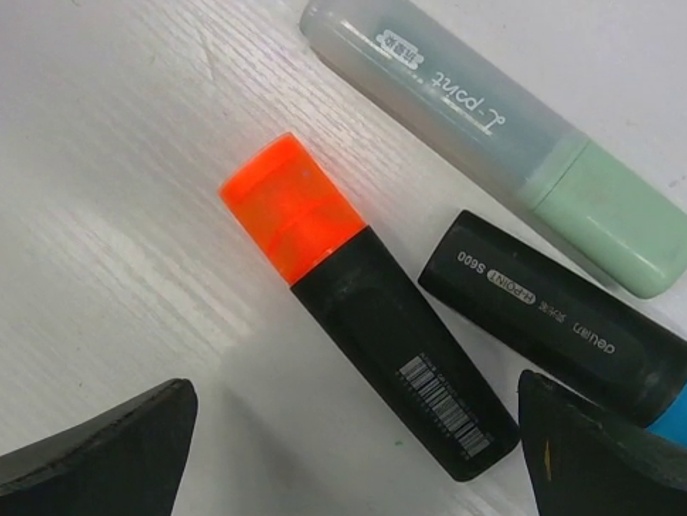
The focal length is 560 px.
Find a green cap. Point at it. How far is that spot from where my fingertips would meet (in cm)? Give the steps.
Where the fingertips would meet: at (353, 388), depth ≈ 14.9 cm
Green cap: at (599, 206), depth ≈ 13.8 cm
Forward = object depth - fingertip depth = 13.8 - 14.9 = -1.1 cm
Right of the fingertips ≈ 6.1 cm
Down from the fingertips ≈ -4.6 cm
Total distance = sqrt(forward^2 + right^2 + down^2) = sqrt((-1.1)^2 + 6.1^2 + (-4.6)^2) = 7.7 cm
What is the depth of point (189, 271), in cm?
16.3
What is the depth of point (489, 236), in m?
0.15
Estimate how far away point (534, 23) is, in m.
0.15
